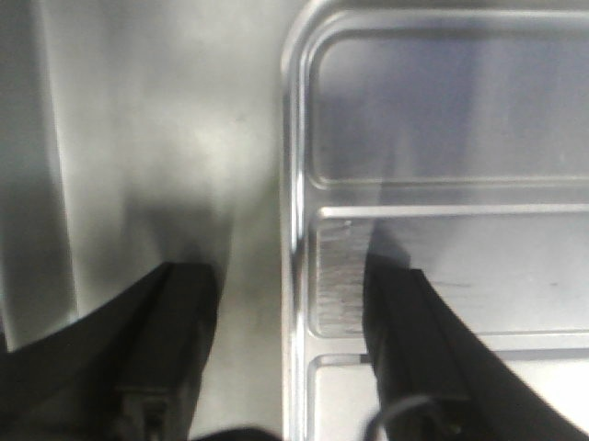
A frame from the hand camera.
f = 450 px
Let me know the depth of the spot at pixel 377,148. The z-distance from the camera to the spot at pixel 377,148 is 13.1 cm.
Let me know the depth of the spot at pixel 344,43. The z-distance from the camera to the spot at pixel 344,43 is 12.4 cm.
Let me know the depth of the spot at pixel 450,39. The z-distance from the camera to the spot at pixel 450,39 is 12.5 cm.
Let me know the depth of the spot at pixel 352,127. The z-distance from the camera to the spot at pixel 352,127 is 12.9 cm.
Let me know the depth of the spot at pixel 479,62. The z-distance from the camera to the spot at pixel 479,62 is 12.6 cm.
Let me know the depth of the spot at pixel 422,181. The z-distance from the camera to the spot at pixel 422,181 is 13.4 cm.
